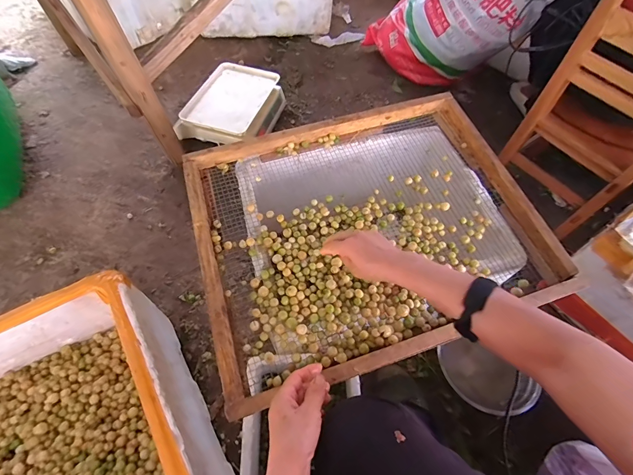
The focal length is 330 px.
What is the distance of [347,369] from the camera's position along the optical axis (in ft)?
1.537

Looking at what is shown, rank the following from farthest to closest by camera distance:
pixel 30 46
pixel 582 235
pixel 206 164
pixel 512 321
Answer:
pixel 30 46
pixel 582 235
pixel 206 164
pixel 512 321

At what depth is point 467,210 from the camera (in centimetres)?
61.9

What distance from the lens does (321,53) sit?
1.406 metres

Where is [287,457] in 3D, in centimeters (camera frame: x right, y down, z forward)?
(-2.8, 21.1, 31.5)

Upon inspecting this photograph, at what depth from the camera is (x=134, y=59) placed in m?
0.759

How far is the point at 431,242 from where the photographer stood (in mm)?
584

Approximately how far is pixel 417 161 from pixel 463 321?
0.380 meters

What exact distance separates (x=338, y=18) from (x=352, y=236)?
1438 mm

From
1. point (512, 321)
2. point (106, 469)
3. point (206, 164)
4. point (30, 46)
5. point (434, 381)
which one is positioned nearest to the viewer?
point (512, 321)

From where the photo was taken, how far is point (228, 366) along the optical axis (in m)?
0.464

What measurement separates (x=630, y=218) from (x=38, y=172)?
1.533 meters

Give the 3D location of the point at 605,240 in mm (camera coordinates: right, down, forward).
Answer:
(568, 5, 646)

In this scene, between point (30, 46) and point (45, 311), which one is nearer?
point (45, 311)

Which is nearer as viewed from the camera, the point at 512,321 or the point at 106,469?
the point at 512,321

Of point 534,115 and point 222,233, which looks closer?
point 222,233

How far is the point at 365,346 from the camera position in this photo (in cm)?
49.3

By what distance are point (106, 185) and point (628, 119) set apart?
1339 millimetres

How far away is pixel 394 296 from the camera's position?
53.1cm

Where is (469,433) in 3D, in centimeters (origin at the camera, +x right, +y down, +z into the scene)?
(32.1, 41.2, 69.3)

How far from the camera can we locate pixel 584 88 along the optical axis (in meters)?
0.707

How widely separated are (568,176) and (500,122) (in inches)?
12.14

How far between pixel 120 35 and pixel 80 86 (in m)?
0.674
